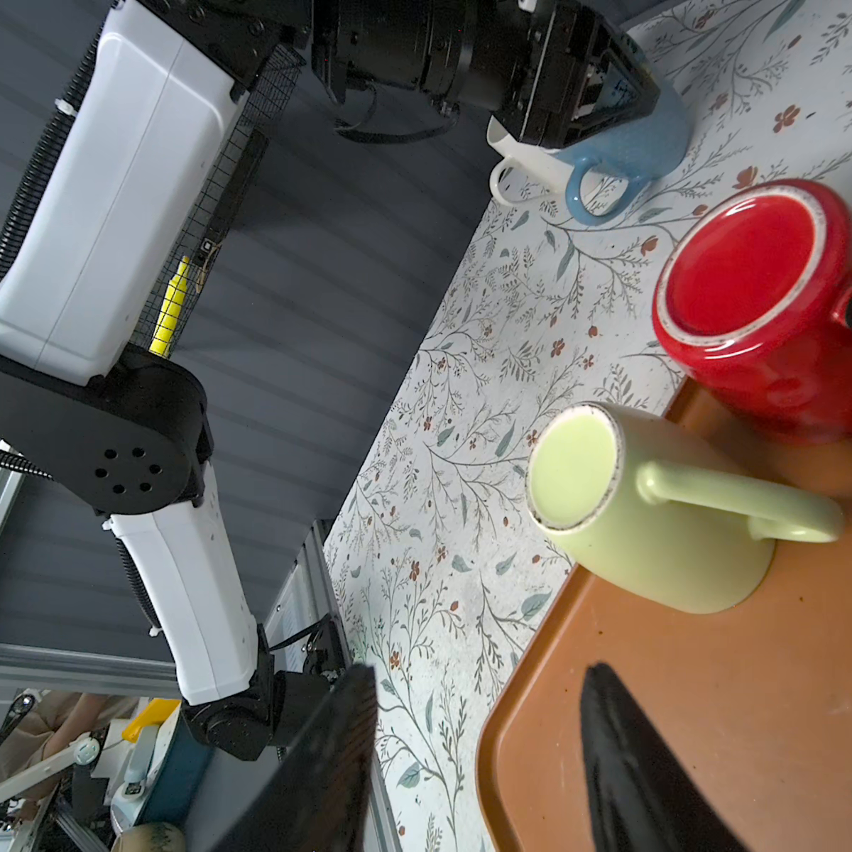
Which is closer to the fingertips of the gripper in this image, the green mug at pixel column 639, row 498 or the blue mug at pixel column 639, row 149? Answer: green mug
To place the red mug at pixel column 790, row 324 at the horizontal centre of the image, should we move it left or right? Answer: left
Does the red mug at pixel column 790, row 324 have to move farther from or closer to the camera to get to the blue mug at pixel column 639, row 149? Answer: farther
